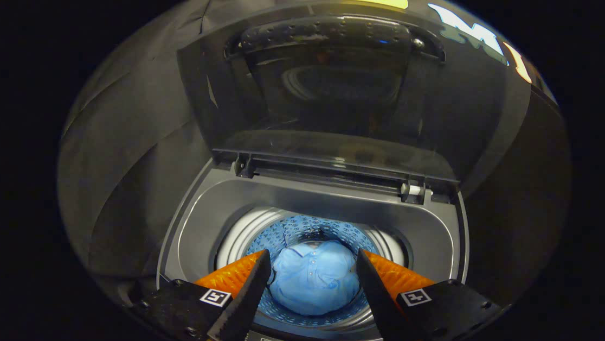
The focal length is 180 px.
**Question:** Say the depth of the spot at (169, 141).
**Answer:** approximately 477 millimeters

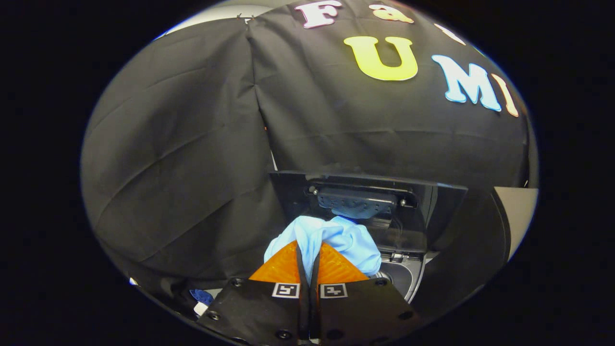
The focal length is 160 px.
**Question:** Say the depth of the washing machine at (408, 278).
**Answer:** approximately 219 millimeters

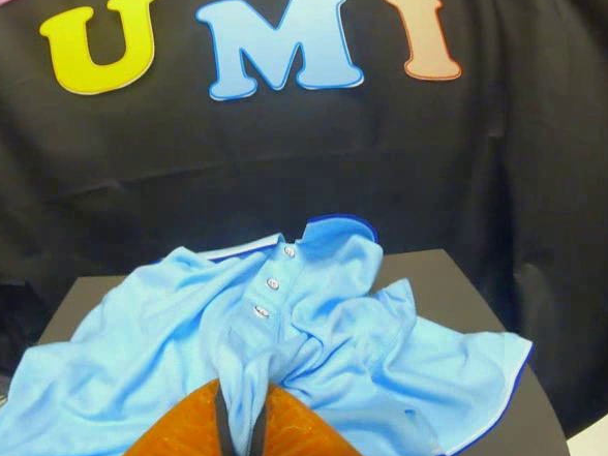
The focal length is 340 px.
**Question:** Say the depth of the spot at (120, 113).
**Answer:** approximately 682 millimeters

